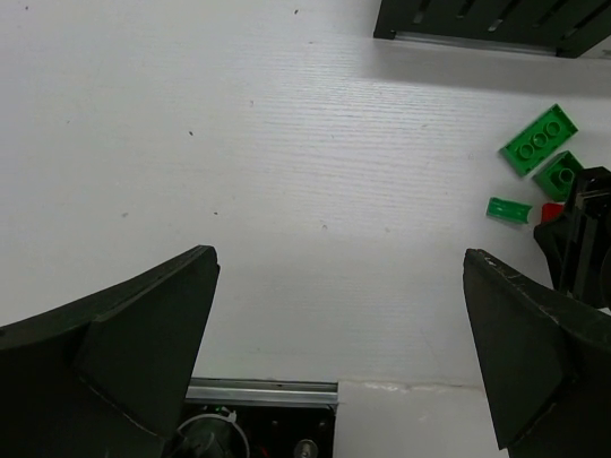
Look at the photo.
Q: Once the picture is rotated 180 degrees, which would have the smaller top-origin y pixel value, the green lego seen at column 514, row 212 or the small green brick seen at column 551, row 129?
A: The green lego.
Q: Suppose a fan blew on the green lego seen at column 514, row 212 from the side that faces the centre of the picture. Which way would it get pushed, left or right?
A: Right.
